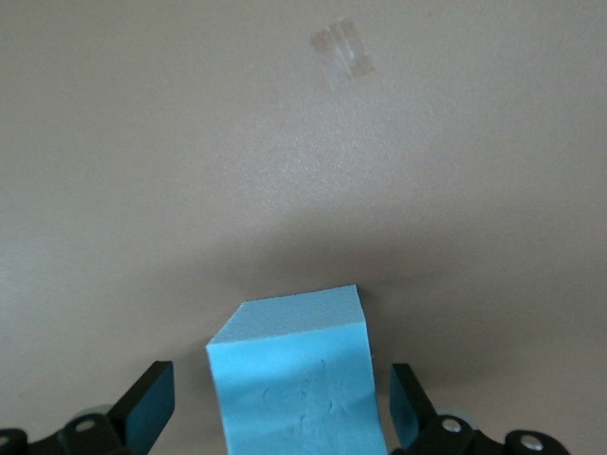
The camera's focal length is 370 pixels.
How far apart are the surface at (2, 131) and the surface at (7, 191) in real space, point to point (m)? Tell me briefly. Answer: The 3D distance between the surface at (2, 131) and the surface at (7, 191) comes to 0.031 m.
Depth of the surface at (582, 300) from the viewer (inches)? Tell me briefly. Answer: Relative to the camera, the surface at (582, 300) sits at a depth of 7.1 in.
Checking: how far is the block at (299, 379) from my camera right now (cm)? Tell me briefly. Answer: The camera is separated from the block at (299, 379) by 12.8 cm.
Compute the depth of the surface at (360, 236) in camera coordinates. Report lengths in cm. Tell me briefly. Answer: The range from the camera to the surface at (360, 236) is 18.3 cm.
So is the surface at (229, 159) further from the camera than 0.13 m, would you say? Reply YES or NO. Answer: YES
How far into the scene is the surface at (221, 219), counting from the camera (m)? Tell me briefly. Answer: The range from the camera to the surface at (221, 219) is 0.186 m.
